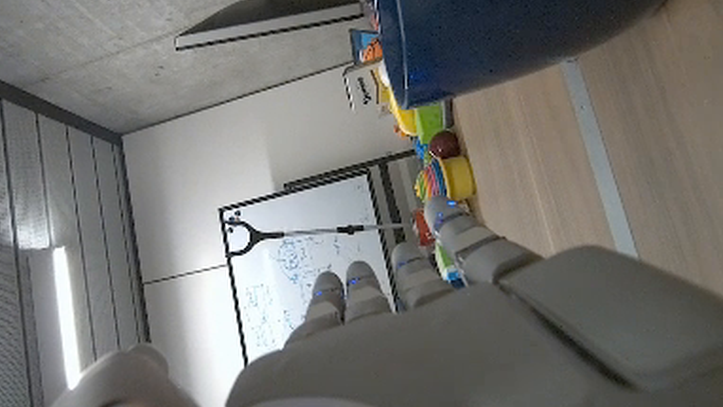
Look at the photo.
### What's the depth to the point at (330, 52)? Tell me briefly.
The depth is 7.1 feet.

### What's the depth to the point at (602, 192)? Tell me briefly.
The depth is 0.9 feet.

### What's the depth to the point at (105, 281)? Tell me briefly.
The depth is 6.3 feet.

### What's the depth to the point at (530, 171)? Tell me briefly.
The depth is 1.2 feet.

